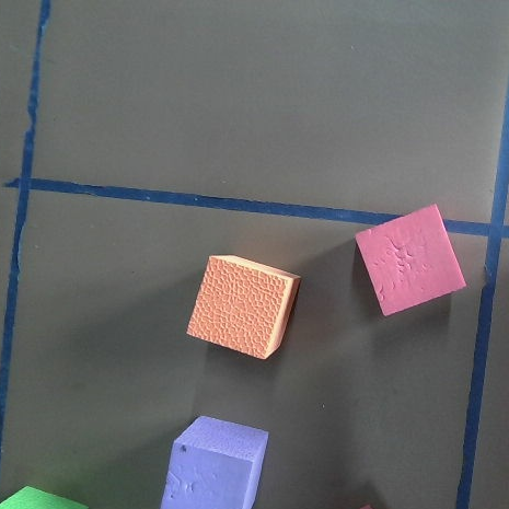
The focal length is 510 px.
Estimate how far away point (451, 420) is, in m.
0.403
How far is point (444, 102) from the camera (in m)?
0.401
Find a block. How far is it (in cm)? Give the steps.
Location: (409, 259)
Opposite edges: (395, 219), (425, 302)
Apparent span = sqrt((425 - 395)^2 + (302 - 219)^2) = 88 px
Physical span: about 6.0 cm
Depth = focal length * physical span / apparent span = 510 * 6.0 / 88 = 34.8 cm
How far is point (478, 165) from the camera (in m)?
0.399
